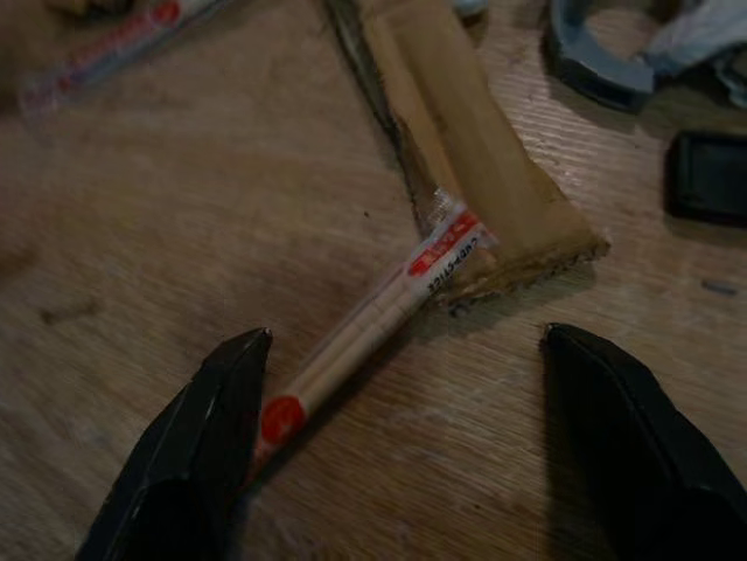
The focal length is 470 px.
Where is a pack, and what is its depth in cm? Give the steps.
Location: (374, 309)
Opposite edges: (258, 438), (476, 219)
Span in the image = sqrt((476 - 258)^2 + (438 - 219)^2) = 309 px
Actual span ≈ 6.4 cm
Distance from the camera = focal length * actual span / span in the image = 470 * 6.4 / 309 = 9.7 cm
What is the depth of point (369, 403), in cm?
10.4
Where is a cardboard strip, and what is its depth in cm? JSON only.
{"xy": [467, 175], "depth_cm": 10.9}
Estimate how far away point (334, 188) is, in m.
0.124
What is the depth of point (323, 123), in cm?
13.2
